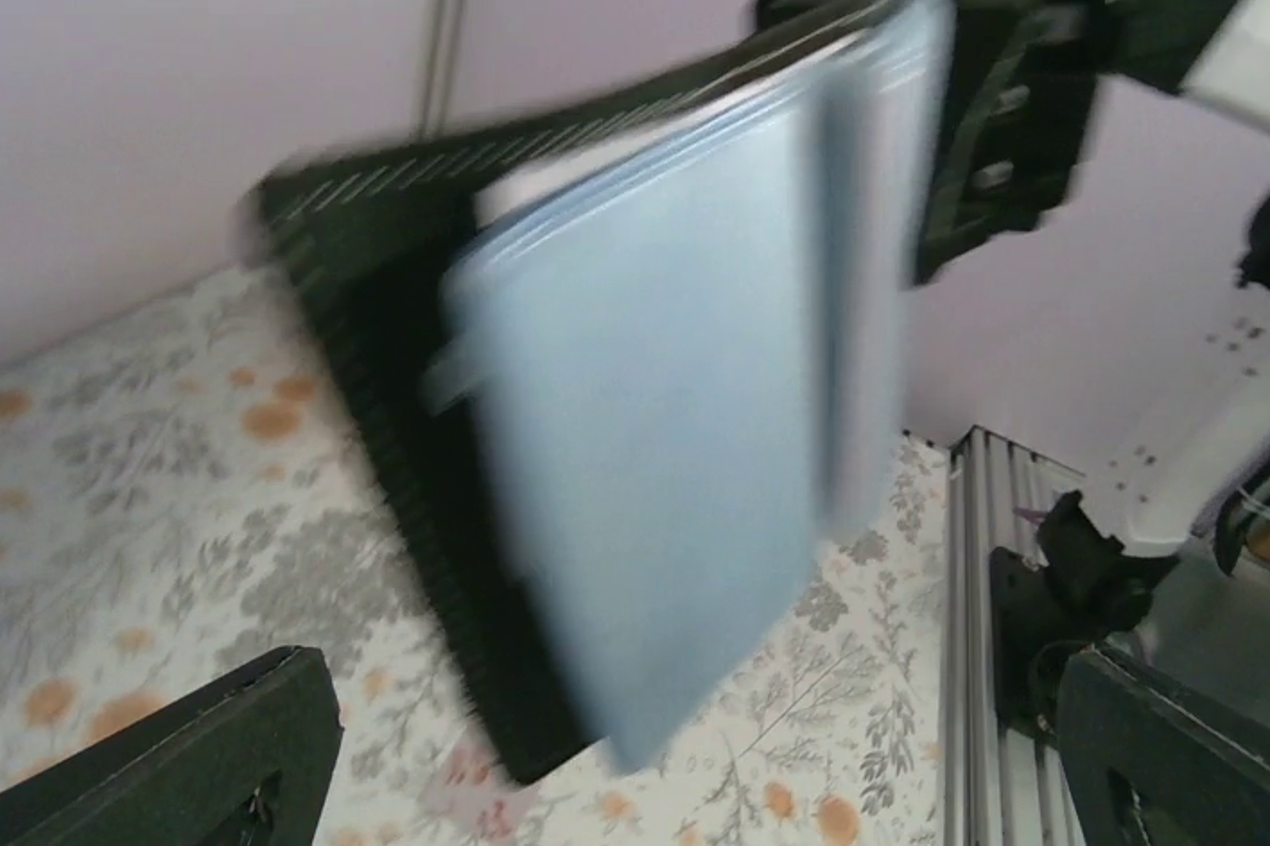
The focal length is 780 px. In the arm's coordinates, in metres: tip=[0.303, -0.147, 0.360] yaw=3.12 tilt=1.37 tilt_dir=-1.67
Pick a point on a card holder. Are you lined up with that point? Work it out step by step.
Card holder: at (366, 214)
Spot straight below the gripper: below the picture
Error right in the picture ≈ -0.048 m
Error up in the picture ≈ 0.022 m
Picture right, in the arm's axes = (cos(yaw), sin(yaw)) = (cos(3.12), sin(3.12)) = (-1.000, 0.022)
Picture up, in the arm's axes = (-sin(yaw), cos(yaw)) = (-0.022, -1.000)
Move = error right × picture right + error up × picture up = -0.048 × (-1.000, 0.022) + 0.022 × (-0.022, -1.000) = (0.048, -0.023) m
New position = tip + move = (0.303, -0.147) + (0.048, -0.023) = (0.351, -0.170) m
Distance to move = √(0.048² + (-0.023)²) = 0.053 m
Lined up (within 0.02 m)? 0.053 ≥ 0.02, so no
